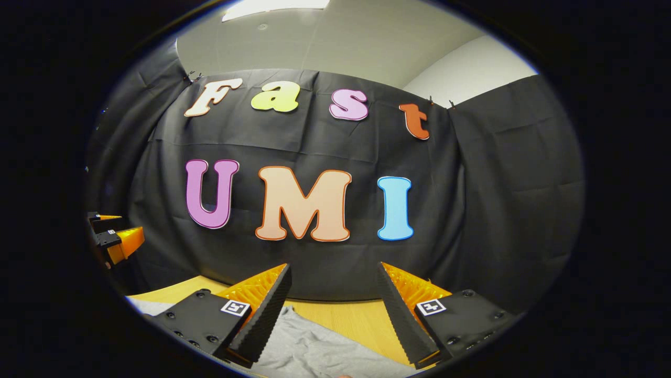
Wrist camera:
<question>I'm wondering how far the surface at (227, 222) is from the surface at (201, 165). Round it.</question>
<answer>29 cm</answer>
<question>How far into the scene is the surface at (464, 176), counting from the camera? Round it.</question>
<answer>85 cm</answer>
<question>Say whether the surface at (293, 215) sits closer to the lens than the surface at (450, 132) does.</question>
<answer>yes</answer>
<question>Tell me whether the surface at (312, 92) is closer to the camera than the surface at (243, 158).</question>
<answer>no</answer>
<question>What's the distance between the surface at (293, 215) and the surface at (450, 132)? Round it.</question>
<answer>121 cm</answer>
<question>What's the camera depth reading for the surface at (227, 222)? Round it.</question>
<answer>57 cm</answer>
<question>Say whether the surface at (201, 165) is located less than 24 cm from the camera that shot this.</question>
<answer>no</answer>
